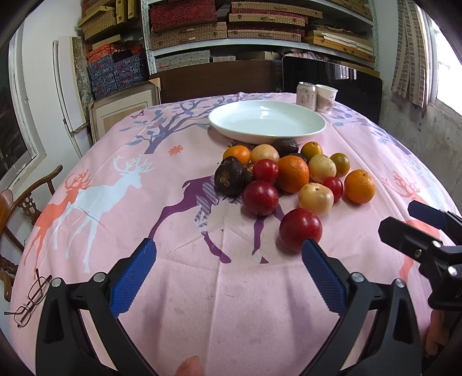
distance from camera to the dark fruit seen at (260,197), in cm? about 17.7 centimeters
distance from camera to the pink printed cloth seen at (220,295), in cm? about 13.2 centimeters
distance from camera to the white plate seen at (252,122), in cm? about 39.7 centimeters
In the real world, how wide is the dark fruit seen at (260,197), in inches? about 1.5 inches
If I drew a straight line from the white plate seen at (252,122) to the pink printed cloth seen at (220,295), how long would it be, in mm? about 370 millimeters
